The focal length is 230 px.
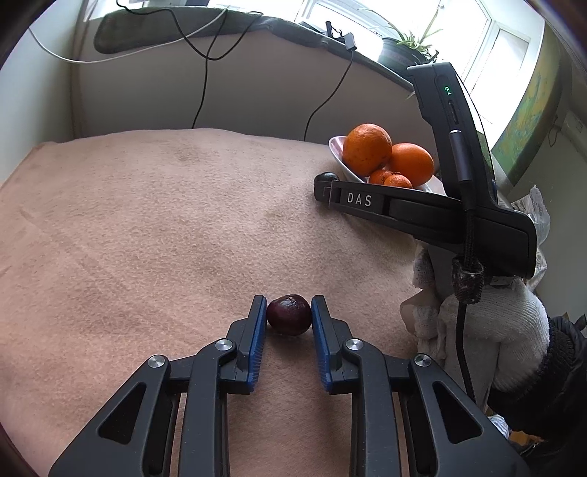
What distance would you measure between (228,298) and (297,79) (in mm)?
421

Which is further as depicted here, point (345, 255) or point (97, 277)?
point (345, 255)

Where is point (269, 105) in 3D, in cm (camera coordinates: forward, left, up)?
(38.0, 3.9, 26.9)

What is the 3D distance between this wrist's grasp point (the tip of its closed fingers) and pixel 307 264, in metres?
0.042

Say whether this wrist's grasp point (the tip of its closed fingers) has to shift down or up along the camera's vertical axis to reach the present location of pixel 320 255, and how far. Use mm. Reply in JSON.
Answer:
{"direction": "up", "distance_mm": 26}

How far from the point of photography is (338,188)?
129 millimetres

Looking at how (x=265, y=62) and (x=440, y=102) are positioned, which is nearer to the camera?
(x=440, y=102)

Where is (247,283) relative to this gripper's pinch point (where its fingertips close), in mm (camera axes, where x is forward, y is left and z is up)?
(9, 26, 10)

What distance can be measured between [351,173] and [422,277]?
136 millimetres

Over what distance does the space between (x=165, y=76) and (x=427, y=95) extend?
1.287ft

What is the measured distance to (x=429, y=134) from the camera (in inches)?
23.67

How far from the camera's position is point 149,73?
9.58 inches

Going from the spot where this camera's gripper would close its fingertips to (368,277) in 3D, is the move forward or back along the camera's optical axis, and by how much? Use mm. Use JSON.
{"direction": "forward", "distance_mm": 45}

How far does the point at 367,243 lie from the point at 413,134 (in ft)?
1.968

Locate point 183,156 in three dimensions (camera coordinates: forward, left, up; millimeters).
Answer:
(204, 110, 91)

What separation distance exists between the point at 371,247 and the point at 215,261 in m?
0.141

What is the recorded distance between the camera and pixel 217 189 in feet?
0.607

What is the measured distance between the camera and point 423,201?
82 millimetres

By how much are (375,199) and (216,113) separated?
0.377 m

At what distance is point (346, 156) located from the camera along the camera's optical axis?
0.264 m

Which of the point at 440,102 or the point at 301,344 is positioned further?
the point at 301,344

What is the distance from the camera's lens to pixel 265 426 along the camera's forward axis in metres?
0.084

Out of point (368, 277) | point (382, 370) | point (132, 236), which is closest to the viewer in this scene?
point (382, 370)

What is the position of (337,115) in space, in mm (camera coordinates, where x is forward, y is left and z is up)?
(449, -111, 293)

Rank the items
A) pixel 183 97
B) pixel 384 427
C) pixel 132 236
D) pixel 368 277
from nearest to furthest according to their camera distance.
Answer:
pixel 384 427 < pixel 132 236 < pixel 368 277 < pixel 183 97

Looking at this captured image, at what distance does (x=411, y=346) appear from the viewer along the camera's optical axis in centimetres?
13.9

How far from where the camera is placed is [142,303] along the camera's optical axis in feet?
0.348
